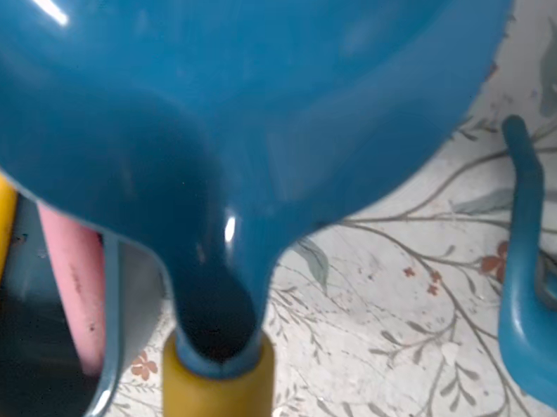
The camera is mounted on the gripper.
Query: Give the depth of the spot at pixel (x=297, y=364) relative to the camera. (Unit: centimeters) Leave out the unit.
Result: 21.3
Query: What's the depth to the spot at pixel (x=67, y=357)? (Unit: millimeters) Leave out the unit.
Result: 227
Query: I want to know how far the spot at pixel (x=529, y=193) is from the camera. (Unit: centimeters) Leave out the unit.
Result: 16.7
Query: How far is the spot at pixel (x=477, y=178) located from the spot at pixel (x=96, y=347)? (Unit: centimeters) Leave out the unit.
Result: 17.1
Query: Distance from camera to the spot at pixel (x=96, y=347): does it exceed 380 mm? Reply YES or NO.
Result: NO
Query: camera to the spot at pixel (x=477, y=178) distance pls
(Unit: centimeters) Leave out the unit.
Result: 19.8
